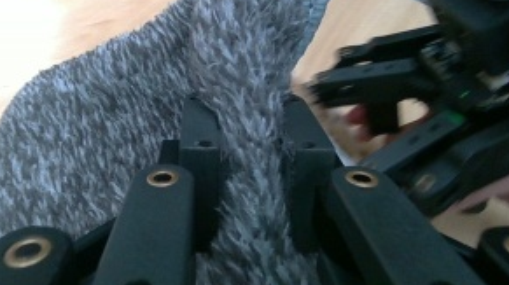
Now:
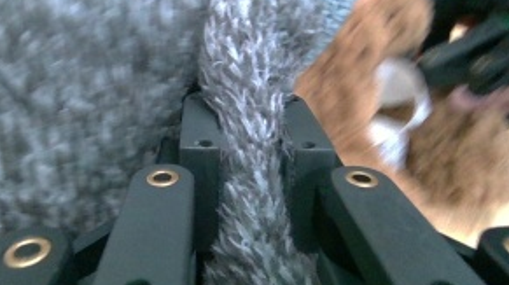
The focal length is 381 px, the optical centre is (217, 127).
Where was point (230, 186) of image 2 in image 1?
moved
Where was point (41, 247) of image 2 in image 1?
on the gripper
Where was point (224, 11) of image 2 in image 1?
moved
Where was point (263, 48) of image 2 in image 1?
moved
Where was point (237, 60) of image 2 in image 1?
moved
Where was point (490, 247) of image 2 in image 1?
on the gripper
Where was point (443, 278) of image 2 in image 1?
on the gripper
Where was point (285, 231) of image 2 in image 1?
moved
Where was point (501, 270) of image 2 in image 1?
on the gripper
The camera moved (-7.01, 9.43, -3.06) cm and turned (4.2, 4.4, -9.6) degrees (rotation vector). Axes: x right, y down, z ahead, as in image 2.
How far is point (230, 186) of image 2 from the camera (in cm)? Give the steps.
In image 1: it moved, so can't triangulate
Estimated depth ~ 8.4 cm
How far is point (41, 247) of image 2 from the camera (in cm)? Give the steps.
In image 1: it moves with the camera, so can't triangulate
Estimated depth ~ 6.1 cm
